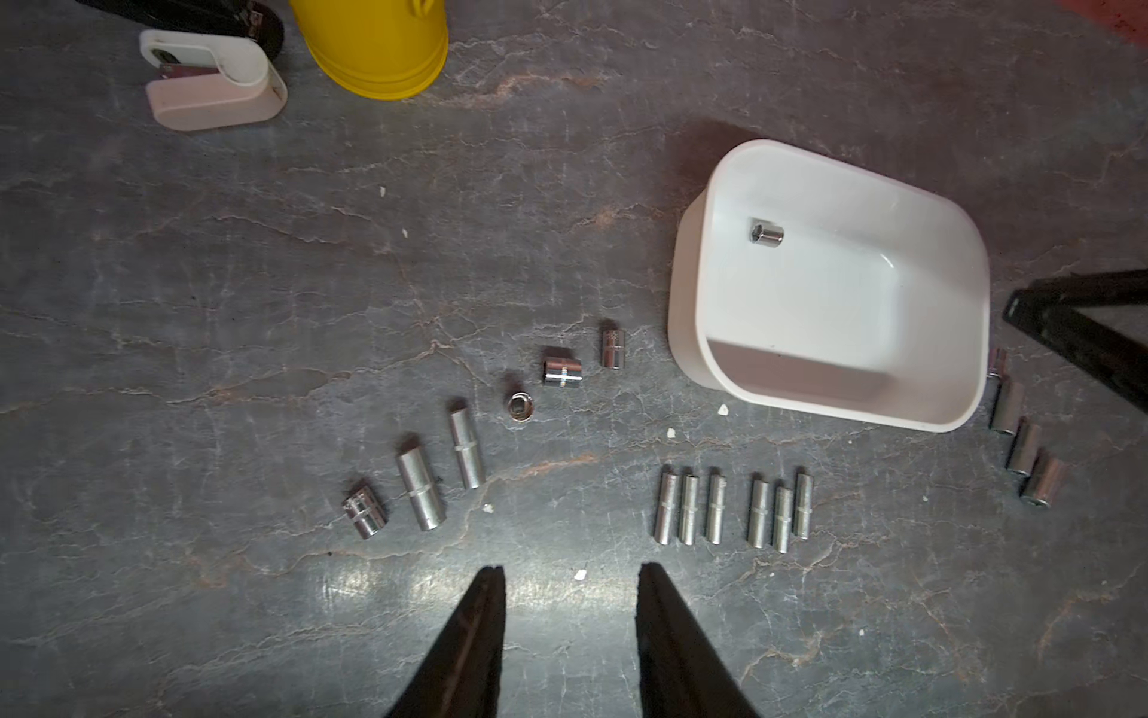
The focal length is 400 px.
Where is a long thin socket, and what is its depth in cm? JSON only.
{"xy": [412, 459], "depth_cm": 25.1}
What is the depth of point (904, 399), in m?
0.34
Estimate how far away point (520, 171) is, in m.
0.29
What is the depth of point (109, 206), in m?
0.23
